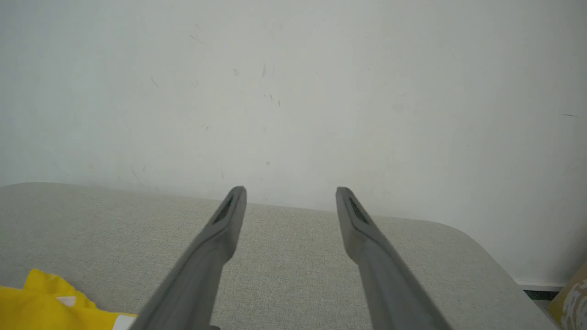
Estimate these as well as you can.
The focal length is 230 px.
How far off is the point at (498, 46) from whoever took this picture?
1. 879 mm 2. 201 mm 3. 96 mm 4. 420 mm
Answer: 4
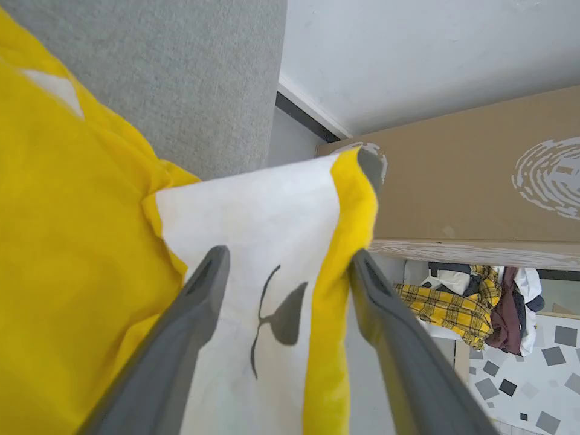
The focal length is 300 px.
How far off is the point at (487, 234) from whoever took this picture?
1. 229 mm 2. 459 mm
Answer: 2
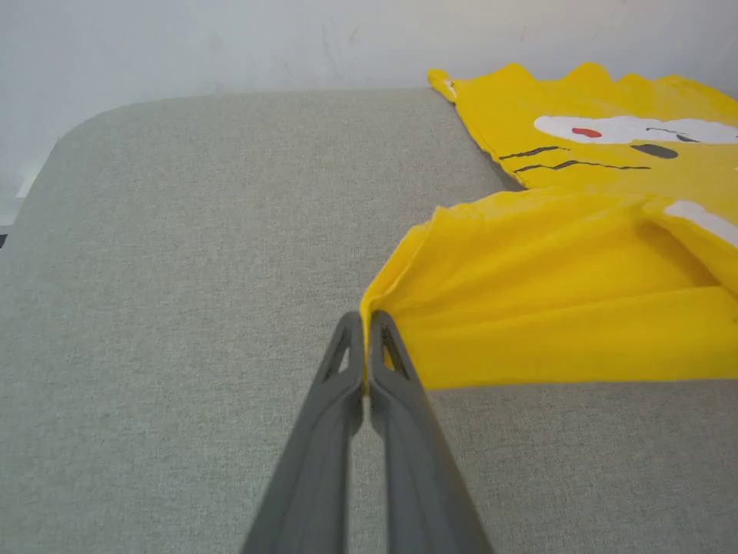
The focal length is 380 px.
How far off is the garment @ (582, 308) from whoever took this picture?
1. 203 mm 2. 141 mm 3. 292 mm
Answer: 2
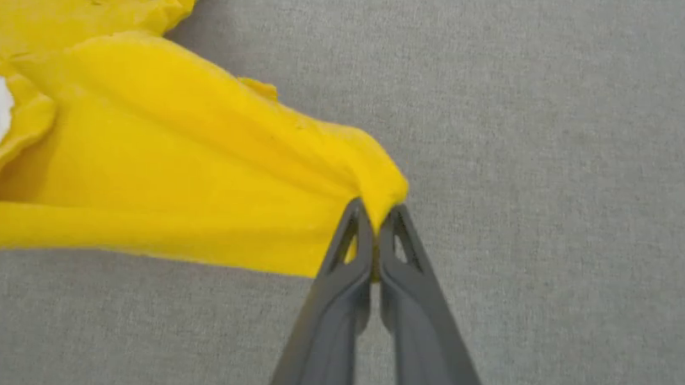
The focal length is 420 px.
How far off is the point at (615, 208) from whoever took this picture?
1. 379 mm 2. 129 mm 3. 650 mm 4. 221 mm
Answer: 4
